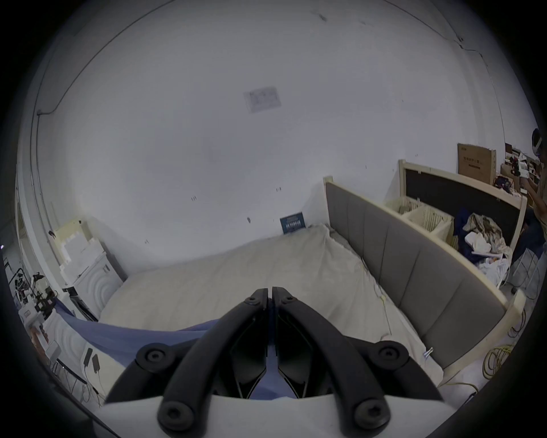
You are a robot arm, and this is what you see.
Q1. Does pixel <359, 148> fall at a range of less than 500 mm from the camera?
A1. No

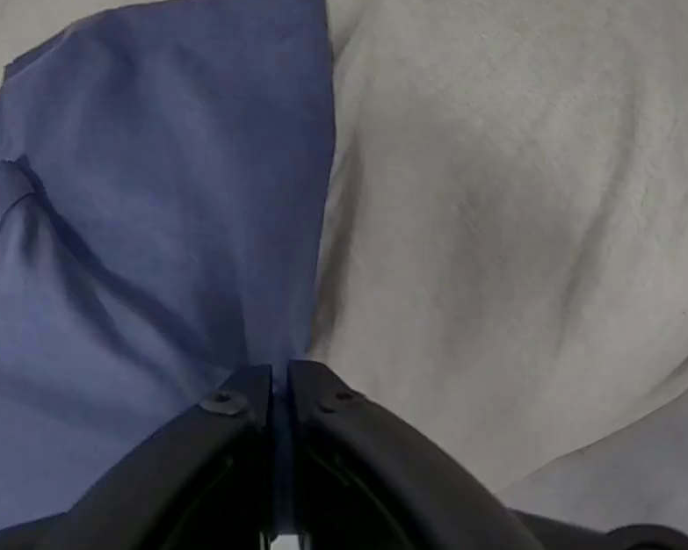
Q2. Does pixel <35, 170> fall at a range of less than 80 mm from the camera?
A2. No

